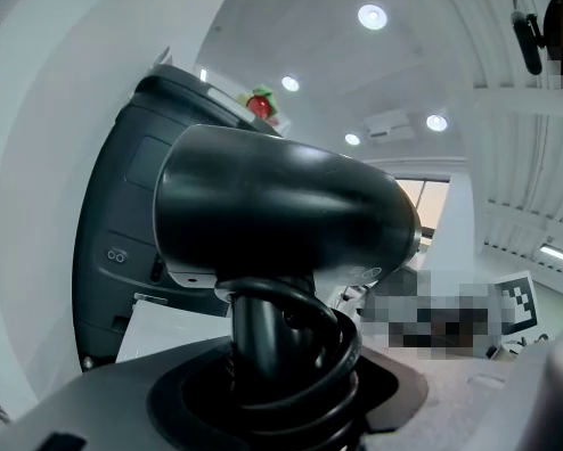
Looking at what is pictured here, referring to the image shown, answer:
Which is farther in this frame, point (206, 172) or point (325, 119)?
point (325, 119)

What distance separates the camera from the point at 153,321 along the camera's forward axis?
0.28 m

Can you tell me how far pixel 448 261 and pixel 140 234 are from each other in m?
5.24

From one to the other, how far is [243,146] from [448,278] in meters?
5.04

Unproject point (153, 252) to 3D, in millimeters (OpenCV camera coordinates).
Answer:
(-344, 64, 401)

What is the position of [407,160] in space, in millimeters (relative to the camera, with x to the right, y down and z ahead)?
(4046, -2246, 4714)

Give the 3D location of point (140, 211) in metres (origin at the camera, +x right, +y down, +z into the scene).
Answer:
(-0.355, -0.044, 0.373)

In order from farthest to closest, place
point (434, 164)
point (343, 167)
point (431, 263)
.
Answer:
point (434, 164) > point (431, 263) > point (343, 167)

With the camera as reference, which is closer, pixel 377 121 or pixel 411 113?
pixel 411 113

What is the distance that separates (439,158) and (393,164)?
150.7cm

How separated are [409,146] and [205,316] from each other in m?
6.44

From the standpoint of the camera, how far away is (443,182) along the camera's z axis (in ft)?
13.31

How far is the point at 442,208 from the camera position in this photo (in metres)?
3.65

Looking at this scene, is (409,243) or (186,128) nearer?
(409,243)

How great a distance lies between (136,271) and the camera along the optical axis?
0.38m

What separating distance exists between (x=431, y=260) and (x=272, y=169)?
17.005ft

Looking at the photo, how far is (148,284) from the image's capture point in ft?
1.31

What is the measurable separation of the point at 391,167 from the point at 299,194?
22.181ft

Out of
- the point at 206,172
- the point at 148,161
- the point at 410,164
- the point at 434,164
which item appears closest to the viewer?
the point at 206,172

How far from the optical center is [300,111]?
5.28 m

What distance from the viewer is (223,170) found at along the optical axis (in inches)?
2.95

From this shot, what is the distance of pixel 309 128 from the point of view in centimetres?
583.0

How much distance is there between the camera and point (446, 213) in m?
3.53
